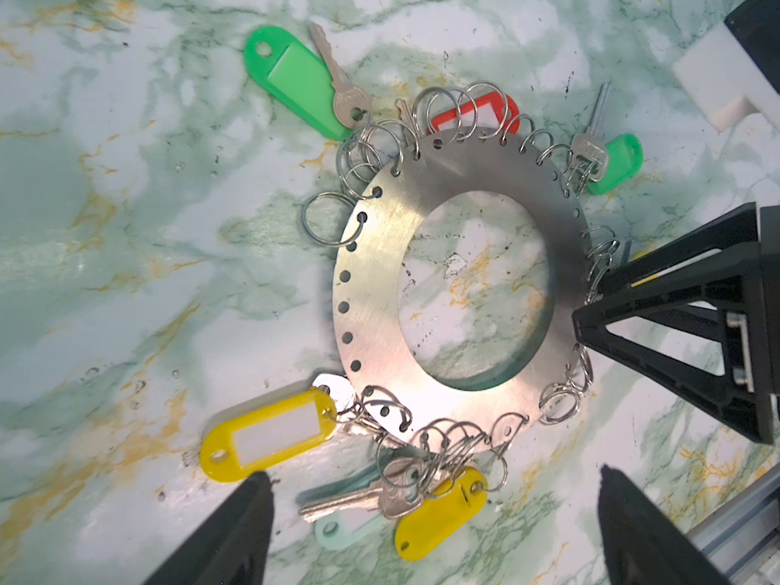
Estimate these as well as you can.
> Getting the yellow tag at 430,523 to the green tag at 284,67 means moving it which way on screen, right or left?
left
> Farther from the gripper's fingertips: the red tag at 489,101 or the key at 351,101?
red tag
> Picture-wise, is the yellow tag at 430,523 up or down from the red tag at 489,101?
down
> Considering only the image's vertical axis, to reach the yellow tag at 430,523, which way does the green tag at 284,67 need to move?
down
